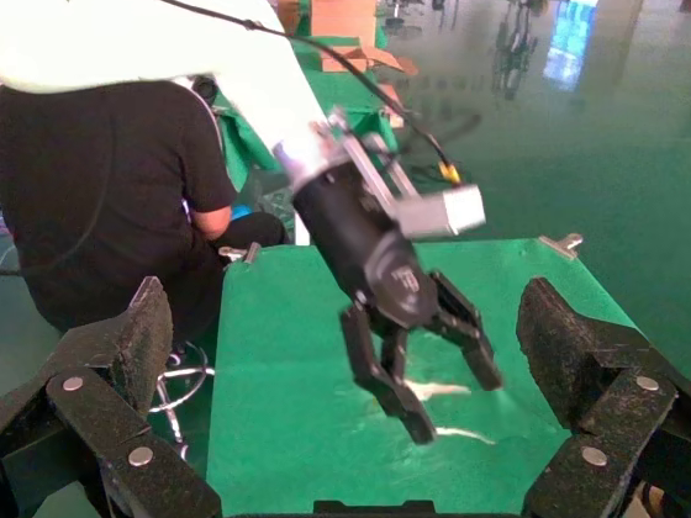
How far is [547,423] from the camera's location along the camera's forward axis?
62.8 cm

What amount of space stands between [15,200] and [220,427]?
56.9 centimetres

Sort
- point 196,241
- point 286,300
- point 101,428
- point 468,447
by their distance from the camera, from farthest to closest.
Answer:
point 196,241, point 286,300, point 468,447, point 101,428

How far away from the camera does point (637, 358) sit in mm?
112

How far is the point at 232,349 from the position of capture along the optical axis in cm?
70.4

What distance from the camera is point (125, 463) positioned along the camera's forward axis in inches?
3.07

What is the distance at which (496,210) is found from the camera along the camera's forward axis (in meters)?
2.23

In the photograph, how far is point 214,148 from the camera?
91.0 centimetres

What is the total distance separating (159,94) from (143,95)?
0.03m

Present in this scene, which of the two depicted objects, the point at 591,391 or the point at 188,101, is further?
the point at 188,101

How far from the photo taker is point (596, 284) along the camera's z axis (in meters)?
0.86

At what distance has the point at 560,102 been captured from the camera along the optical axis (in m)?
3.22

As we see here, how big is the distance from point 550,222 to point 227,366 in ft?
5.89

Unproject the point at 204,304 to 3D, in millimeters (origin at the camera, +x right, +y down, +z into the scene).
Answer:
(-279, 89, 1041)

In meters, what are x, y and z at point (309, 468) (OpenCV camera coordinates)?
(-0.039, 0.221, 0.565)

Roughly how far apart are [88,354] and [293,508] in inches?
18.75

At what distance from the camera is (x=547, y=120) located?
302.3cm

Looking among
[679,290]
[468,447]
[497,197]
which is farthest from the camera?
[497,197]

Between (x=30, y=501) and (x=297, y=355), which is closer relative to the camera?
(x=30, y=501)

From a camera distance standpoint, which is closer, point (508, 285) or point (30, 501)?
point (30, 501)

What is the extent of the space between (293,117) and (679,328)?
170.6 cm

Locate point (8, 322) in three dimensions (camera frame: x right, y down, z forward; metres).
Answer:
(-1.074, 0.203, 1.630)

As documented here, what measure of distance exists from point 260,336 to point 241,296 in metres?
0.10
